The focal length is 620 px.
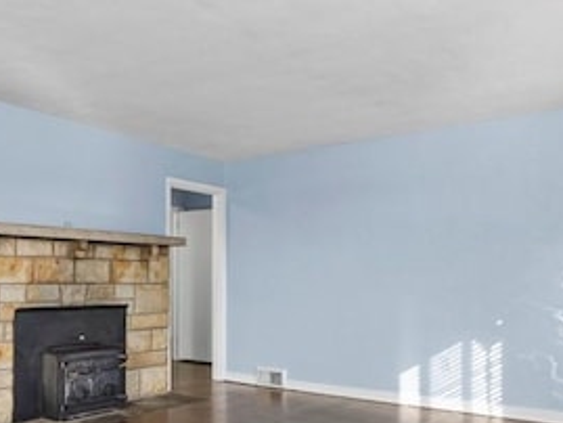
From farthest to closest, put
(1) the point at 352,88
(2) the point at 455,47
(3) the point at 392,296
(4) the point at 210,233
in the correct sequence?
(4) the point at 210,233 → (3) the point at 392,296 → (1) the point at 352,88 → (2) the point at 455,47

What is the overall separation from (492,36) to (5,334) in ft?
12.5

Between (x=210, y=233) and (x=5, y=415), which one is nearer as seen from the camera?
(x=5, y=415)

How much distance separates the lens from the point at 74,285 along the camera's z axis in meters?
5.06

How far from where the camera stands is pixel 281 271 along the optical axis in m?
6.56

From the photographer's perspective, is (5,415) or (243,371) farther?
(243,371)

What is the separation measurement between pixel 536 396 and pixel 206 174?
12.7 feet

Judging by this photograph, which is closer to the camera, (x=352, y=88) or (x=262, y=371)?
(x=352, y=88)

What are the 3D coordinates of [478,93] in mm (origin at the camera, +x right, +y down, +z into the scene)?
(1380, -817, 4805)

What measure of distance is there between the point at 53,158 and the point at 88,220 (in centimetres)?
63

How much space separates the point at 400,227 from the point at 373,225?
0.27 meters

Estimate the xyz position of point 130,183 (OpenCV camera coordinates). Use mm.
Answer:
(-1464, -258, 5873)

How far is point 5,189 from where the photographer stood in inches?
185

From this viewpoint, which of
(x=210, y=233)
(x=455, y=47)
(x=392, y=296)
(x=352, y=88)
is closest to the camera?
(x=455, y=47)

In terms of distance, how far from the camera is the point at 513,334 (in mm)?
5268

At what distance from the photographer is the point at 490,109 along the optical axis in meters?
5.27

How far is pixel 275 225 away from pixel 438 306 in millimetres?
1938

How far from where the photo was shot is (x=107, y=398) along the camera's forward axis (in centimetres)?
496

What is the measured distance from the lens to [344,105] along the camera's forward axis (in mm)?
5060

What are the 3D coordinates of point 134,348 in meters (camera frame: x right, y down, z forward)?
(-1.38, 1.29, 5.57)

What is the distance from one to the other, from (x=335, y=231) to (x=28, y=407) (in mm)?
3335

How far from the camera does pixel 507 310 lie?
5.31 m

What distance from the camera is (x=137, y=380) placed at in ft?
18.2
